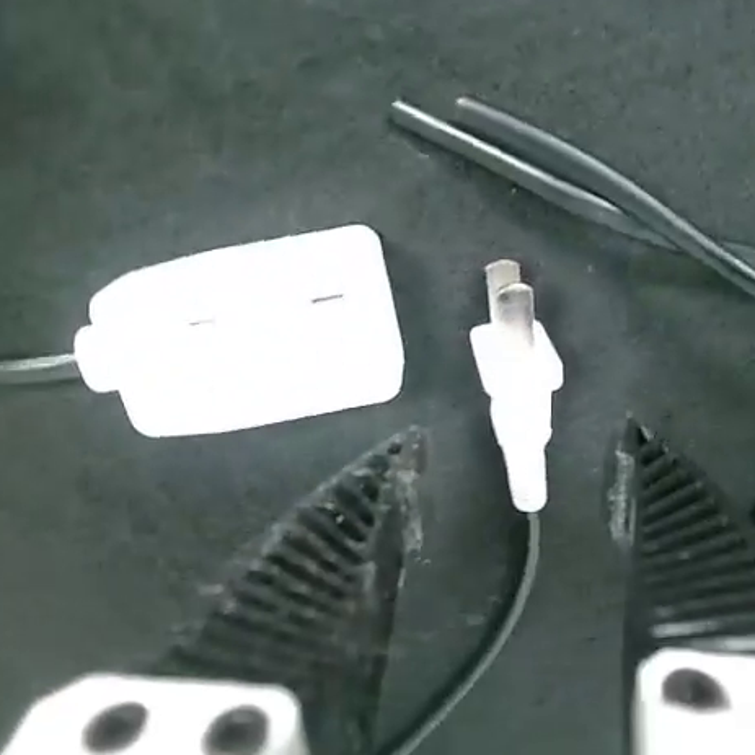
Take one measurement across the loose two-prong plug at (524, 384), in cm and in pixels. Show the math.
Physical size ~ 4.5 cm
Edge pixels: (492, 263), (546, 467)
Size in pixels = sqrt((546 - 492)**2 + (467 - 263)**2) = 211 px
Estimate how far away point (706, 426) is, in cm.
16.5
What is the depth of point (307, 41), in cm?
12.8
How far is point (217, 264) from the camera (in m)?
0.133
